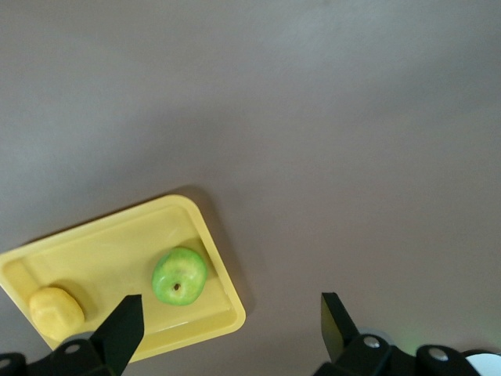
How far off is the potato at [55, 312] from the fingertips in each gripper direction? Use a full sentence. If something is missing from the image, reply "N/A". In the end effector's own frame, reaching the potato at [55, 312] takes a move of 11.3 inches to the left, 6.4 inches down and 11.0 inches forward.
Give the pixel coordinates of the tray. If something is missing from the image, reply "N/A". [102, 236]
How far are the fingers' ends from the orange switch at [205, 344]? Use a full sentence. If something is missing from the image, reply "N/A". N/A
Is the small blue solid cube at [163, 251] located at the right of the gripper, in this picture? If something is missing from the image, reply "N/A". N/A
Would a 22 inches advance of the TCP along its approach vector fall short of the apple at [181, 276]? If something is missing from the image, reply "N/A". No
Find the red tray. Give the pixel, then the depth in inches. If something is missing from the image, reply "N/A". N/A
